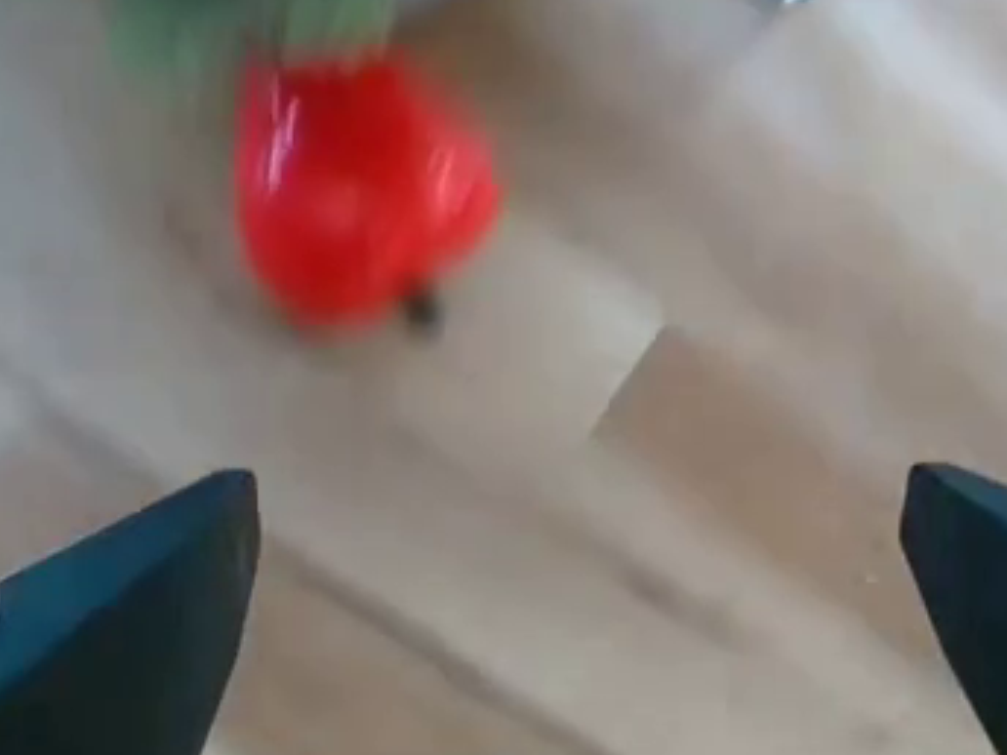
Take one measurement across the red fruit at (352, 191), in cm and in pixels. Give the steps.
Real span ≈ 5.4 cm
Endpoints: (239, 201), (495, 179)
Span in the image = √((495 - 239)² + (201 - 179)²) = 257 px
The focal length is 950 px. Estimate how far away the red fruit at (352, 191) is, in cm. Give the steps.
Depth = focal length × real span / span in the image = 950 × 5.4 / 257 = 20.0 cm
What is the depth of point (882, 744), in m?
0.220
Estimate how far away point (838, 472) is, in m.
0.225
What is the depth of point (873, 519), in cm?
22.5
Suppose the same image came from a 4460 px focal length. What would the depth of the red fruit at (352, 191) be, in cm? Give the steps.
Depth = focal length × real span / span in the image = 4460 × 5.4 / 257 = 93.7 cm
